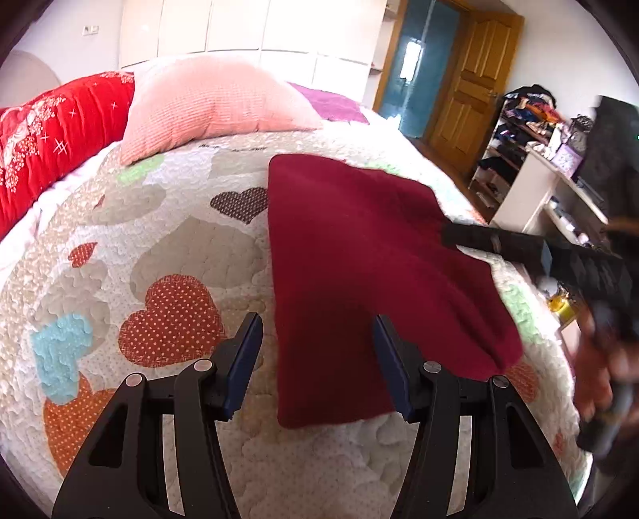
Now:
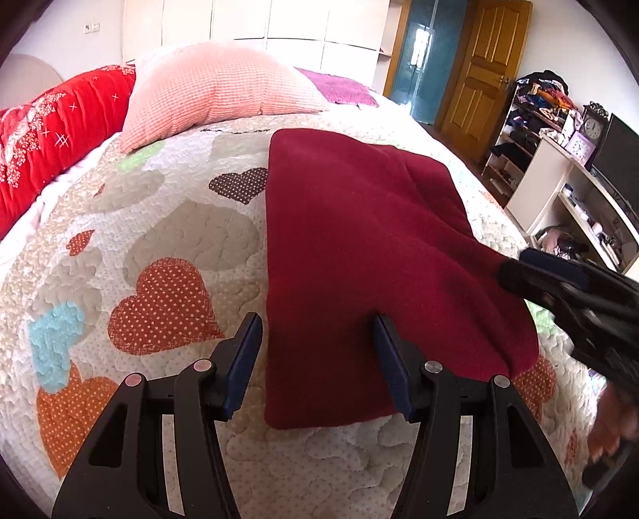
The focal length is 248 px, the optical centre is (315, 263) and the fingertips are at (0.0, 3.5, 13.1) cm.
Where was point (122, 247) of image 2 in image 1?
[127, 261]
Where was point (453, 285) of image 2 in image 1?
[443, 295]
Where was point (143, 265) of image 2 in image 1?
[150, 280]
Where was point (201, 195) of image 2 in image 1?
[204, 213]
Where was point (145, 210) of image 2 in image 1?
[148, 225]
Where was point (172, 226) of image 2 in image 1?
[177, 242]
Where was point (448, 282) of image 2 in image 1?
[438, 292]
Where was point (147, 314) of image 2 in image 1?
[158, 328]
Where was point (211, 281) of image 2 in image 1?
[220, 297]
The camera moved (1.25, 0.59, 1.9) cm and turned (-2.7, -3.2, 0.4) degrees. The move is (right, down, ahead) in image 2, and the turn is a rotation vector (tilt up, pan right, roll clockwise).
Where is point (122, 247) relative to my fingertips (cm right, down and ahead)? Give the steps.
In image 1: (127, 261)
Lens distortion: too large to triangulate
Estimated depth ≈ 19.4 cm
Right of the camera ≈ -19.7 cm
Down from the camera ≈ -1.6 cm
From the fingertips = (right, down, depth) − fingertips = (-19.7, -1.6, 19.4) − (0.0, 3.5, 13.1) = (-19.7, -5.1, 6.3) cm
Between the fingers? no
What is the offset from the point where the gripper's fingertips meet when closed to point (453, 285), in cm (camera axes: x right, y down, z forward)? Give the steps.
In image 1: (443, 295)
Lens distortion: too large to triangulate
Estimated depth ≈ 14.4 cm
Right of the camera ≈ 9.1 cm
Down from the camera ≈ 1.4 cm
From the fingertips = (right, down, depth) − fingertips = (9.1, 1.4, 14.4) − (0.0, 3.5, 13.1) = (9.1, -2.1, 1.3) cm
Between the fingers? no
